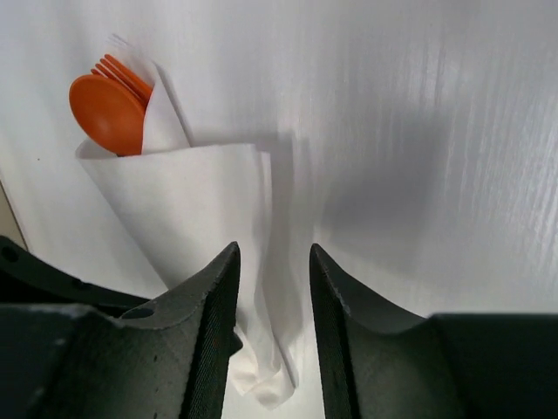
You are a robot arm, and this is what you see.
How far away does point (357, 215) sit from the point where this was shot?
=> about 14.4 cm
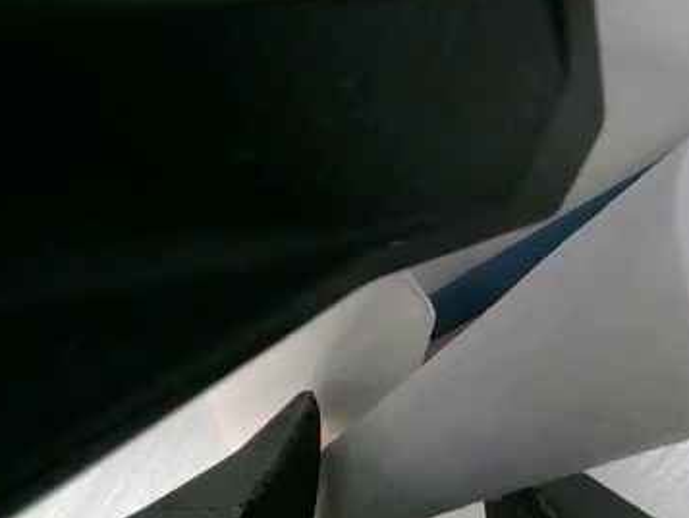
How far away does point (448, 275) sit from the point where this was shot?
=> about 14.9 cm
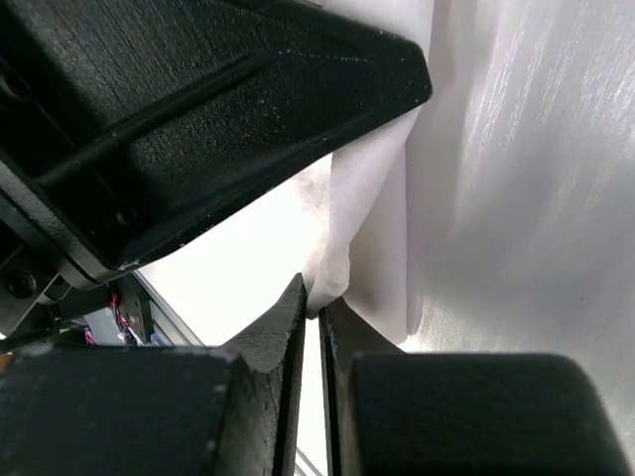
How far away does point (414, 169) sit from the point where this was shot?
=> about 12.1 cm
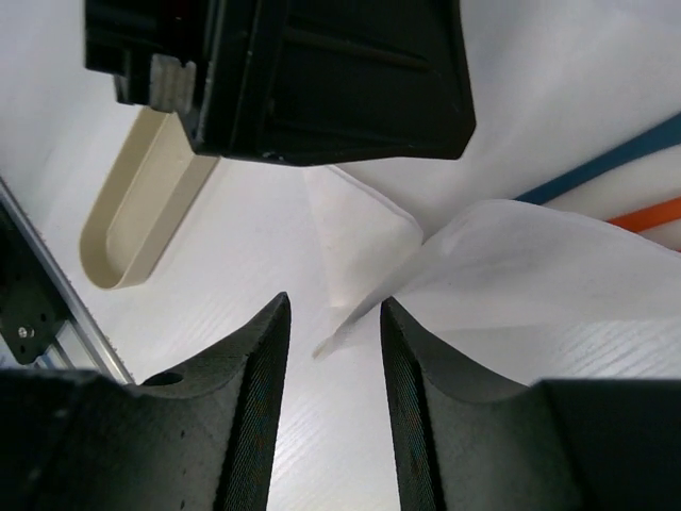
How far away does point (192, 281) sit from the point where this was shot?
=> about 25.4 cm
